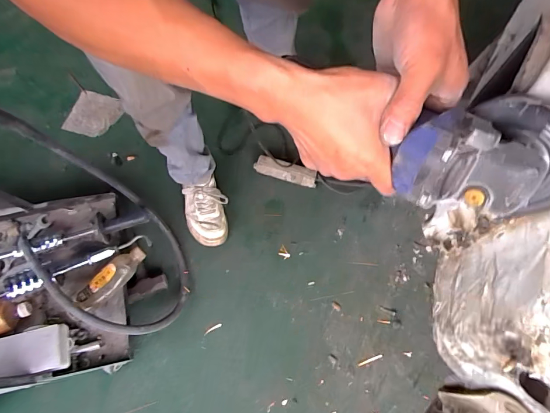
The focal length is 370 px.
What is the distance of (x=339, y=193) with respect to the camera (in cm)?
107.2

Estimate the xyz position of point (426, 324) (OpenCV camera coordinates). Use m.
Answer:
(0.392, 0.308, 0.966)

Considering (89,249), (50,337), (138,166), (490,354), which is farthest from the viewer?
(138,166)

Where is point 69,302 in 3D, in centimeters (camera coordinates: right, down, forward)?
(-45.3, 21.2, 78.1)

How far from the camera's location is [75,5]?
267 millimetres

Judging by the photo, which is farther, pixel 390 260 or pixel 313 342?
pixel 390 260

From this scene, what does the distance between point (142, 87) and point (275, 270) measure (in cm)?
58.7

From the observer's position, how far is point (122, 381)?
2.879 ft

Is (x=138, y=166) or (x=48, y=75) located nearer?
(x=138, y=166)

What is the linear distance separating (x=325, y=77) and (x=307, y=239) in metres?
0.78

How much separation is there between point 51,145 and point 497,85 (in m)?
0.69

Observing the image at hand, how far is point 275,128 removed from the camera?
1149 millimetres

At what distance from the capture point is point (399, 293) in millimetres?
997

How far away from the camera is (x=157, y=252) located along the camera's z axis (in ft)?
3.21

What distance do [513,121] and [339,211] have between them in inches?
30.72

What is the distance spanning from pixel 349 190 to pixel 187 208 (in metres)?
0.47

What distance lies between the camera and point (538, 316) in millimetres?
318

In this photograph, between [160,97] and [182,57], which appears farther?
[160,97]

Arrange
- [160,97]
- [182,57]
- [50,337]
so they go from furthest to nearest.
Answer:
[50,337], [160,97], [182,57]

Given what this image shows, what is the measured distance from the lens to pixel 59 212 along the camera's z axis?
94.7 cm

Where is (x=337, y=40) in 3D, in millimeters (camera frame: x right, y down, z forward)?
(227, -607, 1370)

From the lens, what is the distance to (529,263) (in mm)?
348
